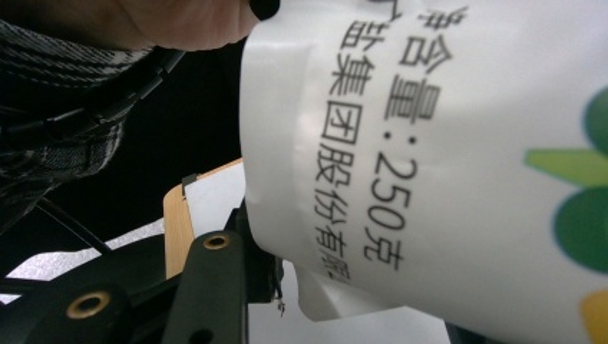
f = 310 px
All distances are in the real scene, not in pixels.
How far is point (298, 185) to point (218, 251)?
Around 2.7 centimetres

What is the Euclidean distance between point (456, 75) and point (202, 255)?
Around 6.5 centimetres

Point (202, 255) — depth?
Around 7.4 centimetres

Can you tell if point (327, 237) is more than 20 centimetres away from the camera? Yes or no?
No

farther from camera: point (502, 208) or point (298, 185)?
Point (298, 185)

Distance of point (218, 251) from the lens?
Around 7.6 centimetres

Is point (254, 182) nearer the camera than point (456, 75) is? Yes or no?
No

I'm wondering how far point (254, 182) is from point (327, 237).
Around 2.2 centimetres

